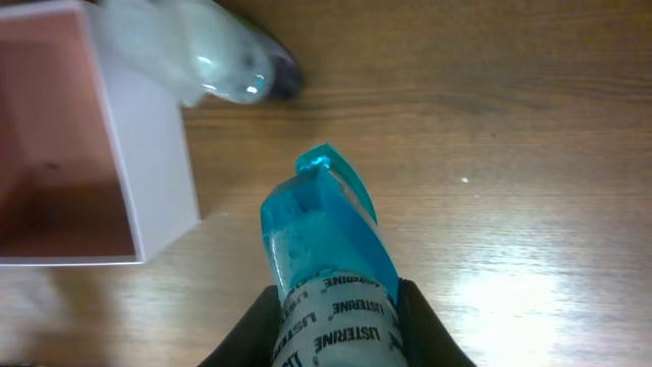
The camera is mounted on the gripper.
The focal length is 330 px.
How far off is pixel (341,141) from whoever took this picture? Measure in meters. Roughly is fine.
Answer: 0.30m
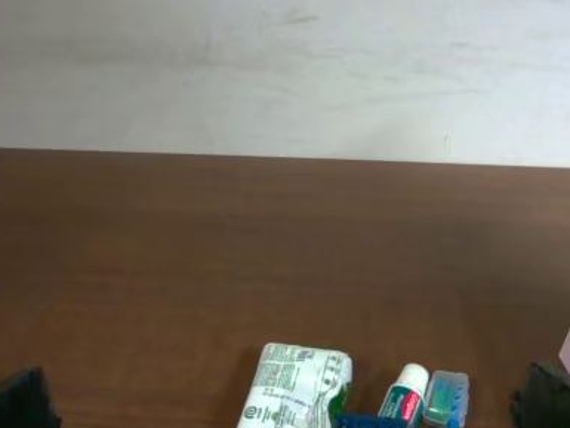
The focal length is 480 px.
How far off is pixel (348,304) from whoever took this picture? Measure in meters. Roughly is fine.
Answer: 0.38m
